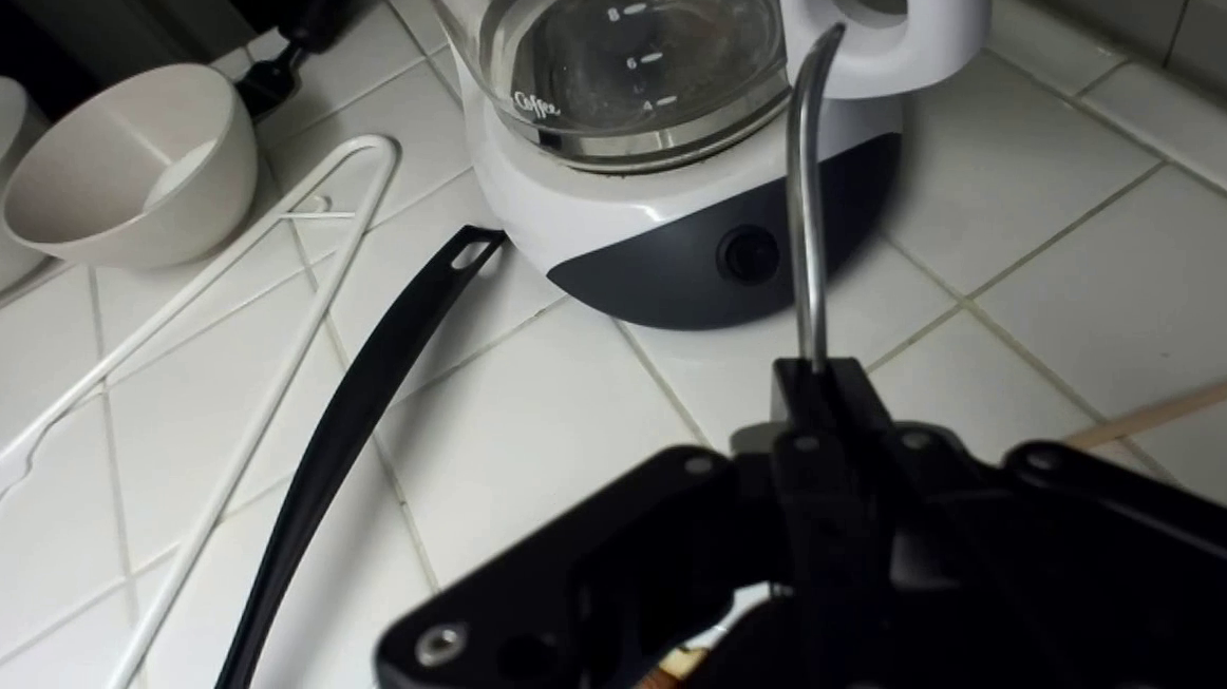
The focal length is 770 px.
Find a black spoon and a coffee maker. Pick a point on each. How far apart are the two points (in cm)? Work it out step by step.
Black spoon: at (359, 404), depth ≈ 29.7 cm
Coffee maker: at (696, 193), depth ≈ 29.0 cm
Difference across the image ≈ 15.2 cm
Depth difference = 29.7 − 29.0 = 0.7 cm
Straight-line distance = √(difference across the image² + depth difference²) = √(15.2² + 0.7²) = 15.2 cm
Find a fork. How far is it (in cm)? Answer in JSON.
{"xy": [808, 193], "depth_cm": 18.0}
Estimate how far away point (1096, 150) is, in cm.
31.8
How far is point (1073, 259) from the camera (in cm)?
29.3
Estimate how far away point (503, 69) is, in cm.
28.0
